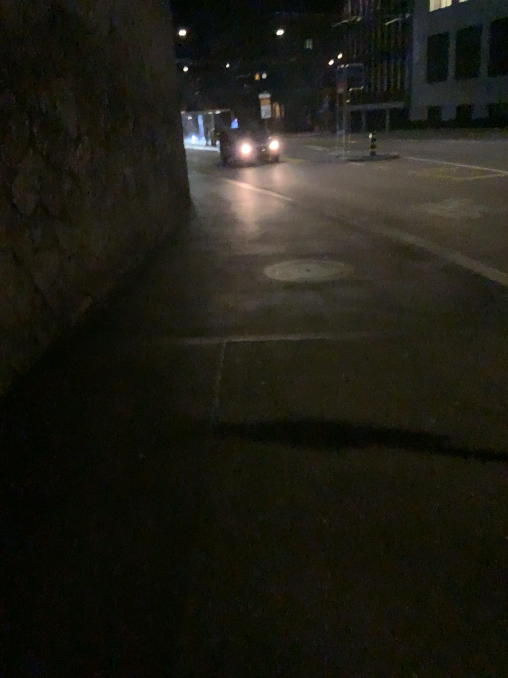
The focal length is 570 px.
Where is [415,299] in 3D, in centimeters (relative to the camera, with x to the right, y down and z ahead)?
(143, -28, 498)

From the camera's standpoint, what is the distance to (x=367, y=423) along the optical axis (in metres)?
2.98

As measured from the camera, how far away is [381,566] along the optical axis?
2.01 m

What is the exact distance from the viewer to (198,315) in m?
4.81

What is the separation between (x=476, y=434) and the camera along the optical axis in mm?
2834

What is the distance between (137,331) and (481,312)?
2.77 metres

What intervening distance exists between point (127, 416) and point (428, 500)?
1651mm

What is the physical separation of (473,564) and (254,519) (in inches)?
32.5

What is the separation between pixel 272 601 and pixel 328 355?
2.18 meters

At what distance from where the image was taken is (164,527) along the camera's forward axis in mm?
2248

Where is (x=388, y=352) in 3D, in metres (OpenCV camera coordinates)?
(0.93, 0.14, 3.89)

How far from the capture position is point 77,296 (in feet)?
15.6

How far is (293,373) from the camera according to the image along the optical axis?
3617 millimetres

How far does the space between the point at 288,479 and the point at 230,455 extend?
35cm

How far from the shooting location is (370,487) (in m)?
2.46

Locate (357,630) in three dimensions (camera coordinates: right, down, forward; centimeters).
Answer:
(32, 92, 175)

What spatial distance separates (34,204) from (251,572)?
317 centimetres

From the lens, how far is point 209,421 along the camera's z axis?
3076mm
